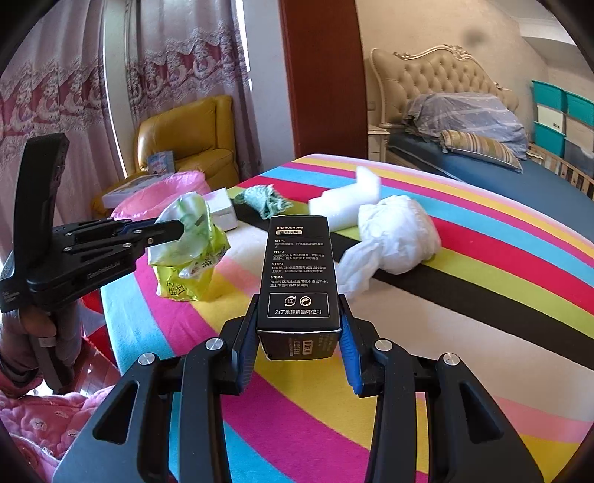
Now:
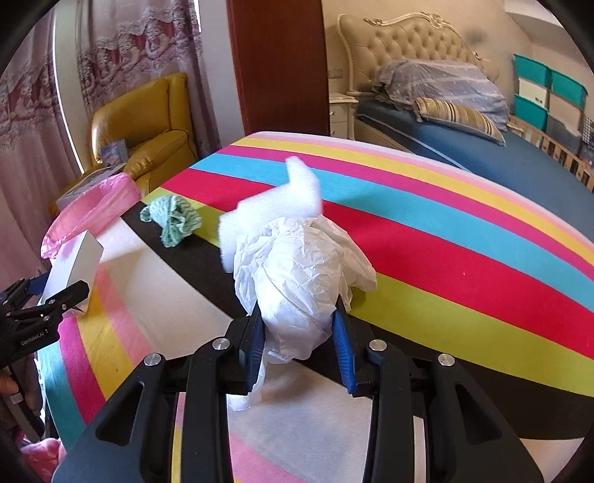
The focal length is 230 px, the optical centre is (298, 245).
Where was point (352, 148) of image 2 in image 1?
[391, 169]
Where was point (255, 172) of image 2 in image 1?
[320, 181]
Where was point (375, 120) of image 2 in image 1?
[404, 151]
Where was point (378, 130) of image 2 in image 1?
[407, 161]
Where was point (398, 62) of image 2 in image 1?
[426, 95]
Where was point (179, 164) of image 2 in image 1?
[224, 180]
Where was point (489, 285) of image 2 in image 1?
[489, 250]
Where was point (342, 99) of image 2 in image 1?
[376, 131]
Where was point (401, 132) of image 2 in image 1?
[428, 163]
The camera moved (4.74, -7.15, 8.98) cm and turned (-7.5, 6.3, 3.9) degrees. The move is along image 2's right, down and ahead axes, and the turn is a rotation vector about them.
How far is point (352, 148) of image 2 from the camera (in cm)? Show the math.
Same point in image 1: (391, 169)
Lens distortion: too large to triangulate
Depth ≈ 34.4 cm
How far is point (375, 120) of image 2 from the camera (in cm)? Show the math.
Same point in image 1: (404, 151)
Lens distortion: too large to triangulate
Depth ≈ 137.9 cm
